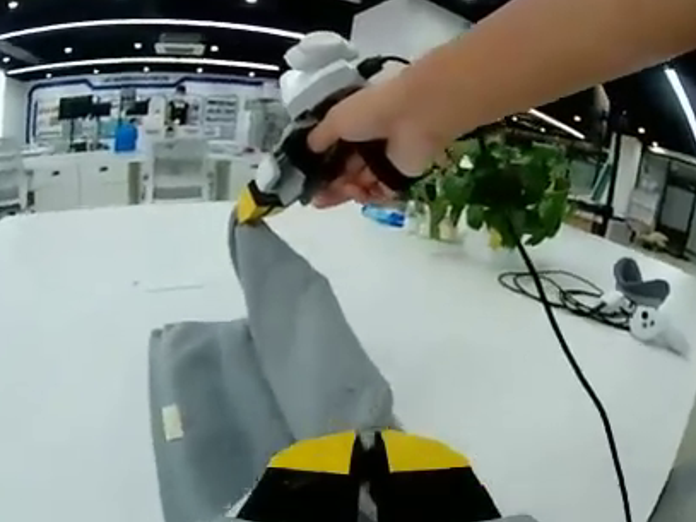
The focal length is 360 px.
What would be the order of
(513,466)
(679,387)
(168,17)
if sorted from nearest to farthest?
1. (513,466)
2. (679,387)
3. (168,17)

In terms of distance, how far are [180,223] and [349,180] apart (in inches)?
25.90

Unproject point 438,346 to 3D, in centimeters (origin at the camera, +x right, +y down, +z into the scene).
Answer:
(11.2, 10.7, 43.6)

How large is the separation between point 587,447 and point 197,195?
2.74m

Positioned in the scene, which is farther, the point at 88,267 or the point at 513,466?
the point at 88,267

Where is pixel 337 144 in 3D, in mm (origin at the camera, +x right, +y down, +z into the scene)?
(-10, -99, 299)

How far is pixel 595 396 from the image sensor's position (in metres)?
0.33

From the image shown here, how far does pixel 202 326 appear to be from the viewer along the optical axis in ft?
1.36

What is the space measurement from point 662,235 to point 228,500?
23.512 ft

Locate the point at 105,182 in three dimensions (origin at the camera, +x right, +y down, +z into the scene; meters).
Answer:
(-1.768, -0.568, 2.151)

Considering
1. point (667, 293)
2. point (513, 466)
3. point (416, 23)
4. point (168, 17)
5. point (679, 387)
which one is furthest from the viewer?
point (168, 17)

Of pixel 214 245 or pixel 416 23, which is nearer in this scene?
pixel 214 245

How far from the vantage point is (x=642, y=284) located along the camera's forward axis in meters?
0.60

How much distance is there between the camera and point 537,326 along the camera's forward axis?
519 millimetres

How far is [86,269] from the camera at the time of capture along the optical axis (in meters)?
0.51

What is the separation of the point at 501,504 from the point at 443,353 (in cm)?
22.1

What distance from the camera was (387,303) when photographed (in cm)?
54.1

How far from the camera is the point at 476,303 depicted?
57.4 centimetres

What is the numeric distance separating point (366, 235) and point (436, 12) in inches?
137.60

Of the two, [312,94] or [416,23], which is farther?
[416,23]

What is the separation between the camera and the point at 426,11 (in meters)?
3.06

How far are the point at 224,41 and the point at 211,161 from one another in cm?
439.3

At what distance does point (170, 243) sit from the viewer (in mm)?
676
